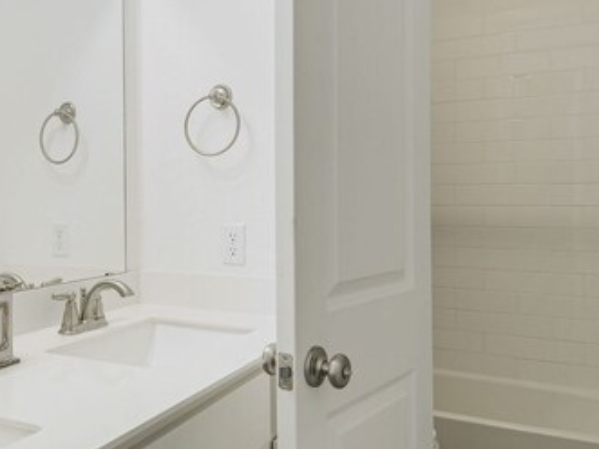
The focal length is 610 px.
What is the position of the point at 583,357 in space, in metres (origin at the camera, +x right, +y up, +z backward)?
(1.23, -0.59, -3.01)

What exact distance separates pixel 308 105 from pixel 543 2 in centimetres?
246

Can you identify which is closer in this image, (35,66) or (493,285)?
(35,66)

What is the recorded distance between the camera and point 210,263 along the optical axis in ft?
6.17

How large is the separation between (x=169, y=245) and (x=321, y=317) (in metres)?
1.02

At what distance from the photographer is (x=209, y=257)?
1.88 m

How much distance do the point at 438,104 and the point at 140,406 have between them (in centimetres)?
256

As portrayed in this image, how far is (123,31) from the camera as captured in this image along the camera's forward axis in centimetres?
191

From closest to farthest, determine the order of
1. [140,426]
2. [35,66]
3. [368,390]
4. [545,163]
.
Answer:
[140,426]
[368,390]
[35,66]
[545,163]

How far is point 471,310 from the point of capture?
3.17 meters

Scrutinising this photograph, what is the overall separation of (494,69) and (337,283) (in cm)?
235

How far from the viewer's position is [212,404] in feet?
3.86

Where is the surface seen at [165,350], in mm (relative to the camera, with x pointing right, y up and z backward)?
(-374, -350, -1673)

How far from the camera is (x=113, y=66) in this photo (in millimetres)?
1873

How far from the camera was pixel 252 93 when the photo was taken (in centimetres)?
183

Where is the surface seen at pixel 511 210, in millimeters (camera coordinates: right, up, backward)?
(966, 65, -3112)

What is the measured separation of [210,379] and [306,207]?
1.40 feet

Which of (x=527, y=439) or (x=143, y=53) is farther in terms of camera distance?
(x=527, y=439)

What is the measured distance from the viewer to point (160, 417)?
0.96m

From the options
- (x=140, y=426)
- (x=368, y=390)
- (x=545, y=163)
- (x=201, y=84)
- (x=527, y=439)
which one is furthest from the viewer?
(x=545, y=163)

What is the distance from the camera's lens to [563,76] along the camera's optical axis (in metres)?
3.02

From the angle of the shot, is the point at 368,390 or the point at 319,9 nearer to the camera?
the point at 319,9

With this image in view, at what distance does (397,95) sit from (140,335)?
3.04 feet
